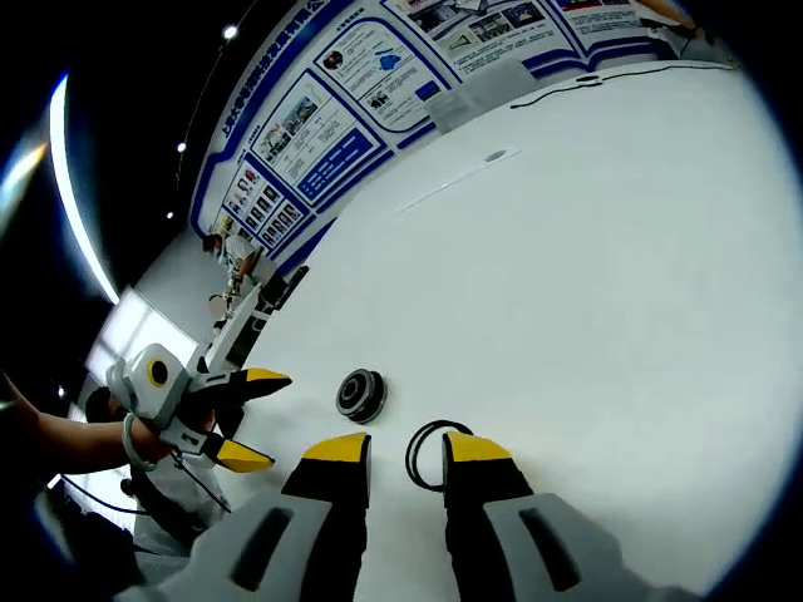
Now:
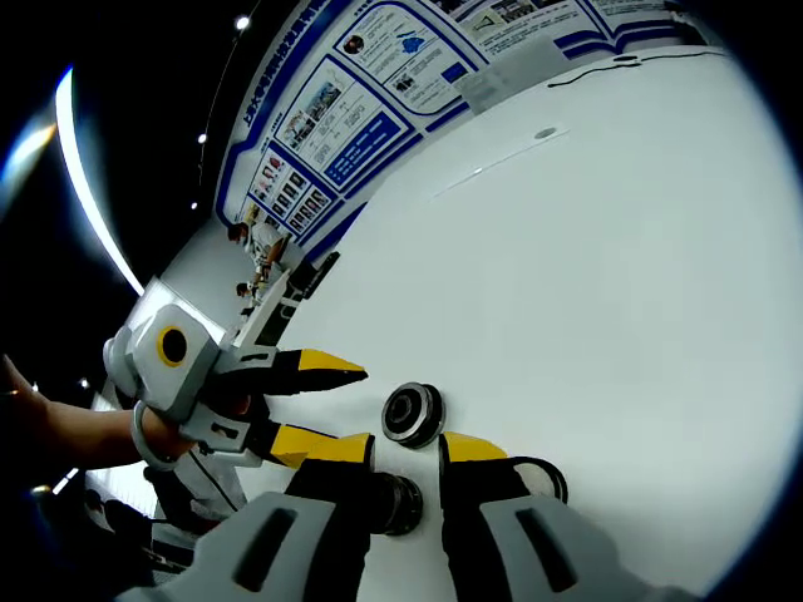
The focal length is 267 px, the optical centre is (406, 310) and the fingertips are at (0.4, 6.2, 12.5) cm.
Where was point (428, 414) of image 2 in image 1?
[371, 392]
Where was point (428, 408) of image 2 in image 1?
[371, 388]
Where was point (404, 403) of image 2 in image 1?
[353, 384]
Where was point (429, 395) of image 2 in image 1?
[372, 379]
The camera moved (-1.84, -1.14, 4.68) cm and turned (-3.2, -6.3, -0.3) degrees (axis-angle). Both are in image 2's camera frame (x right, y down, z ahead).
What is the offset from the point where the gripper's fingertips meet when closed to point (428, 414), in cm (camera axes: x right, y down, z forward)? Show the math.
In image 1: (371, 392)
Lens distortion: small
With the camera's turn undone = (371, 392) rotated by (3.2, 6.3, 0.3) degrees = (400, 375)
Shift in y = 375 - 414 = -39 px
Pixels from centre = 375 - 310 = 65 px
Depth = (focal length × move down - pixels from centre × move ahead) / shift = (267 × (-1.14) - 65 × 4.68) / (-39) = (-304.38 - 304.2) / (-39) = -608.58 / (-39) = 15.6 cm
Right of the camera ≈ 1.4 cm
Down from the camera ≈ 6.4 cm
Offset = (right, down, depth) - fingertips = (1.4, 6.4, 15.6) - (0.4, 6.2, 12.5) = (1.0, 0.2, 3.1) cm
If I closed now, would that point be between the fingertips? no
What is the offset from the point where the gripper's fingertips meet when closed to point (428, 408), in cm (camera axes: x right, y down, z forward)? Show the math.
In image 1: (371, 388)
Lens distortion: small
With the camera's turn undone = (371, 388) rotated by (3.2, 6.3, 0.3) degrees = (400, 371)
Shift in y = 371 - 408 = -37 px
Pixels from centre = 371 - 310 = 61 px
Depth = (focal length × move down - pixels from centre × move ahead) / shift = (267 × (-1.14) - 61 × 4.68) / (-37) = (-304.38 - 285.48) / (-37) = -589.86 / (-37) = 15.9 cm
Right of the camera ≈ 1.4 cm
Down from the camera ≈ 6.1 cm
Offset = (right, down, depth) - fingertips = (1.4, 6.1, 15.9) - (0.4, 6.2, 12.5) = (1.0, -0.1, 3.4) cm
If I closed now, would that point be between the fingertips? no
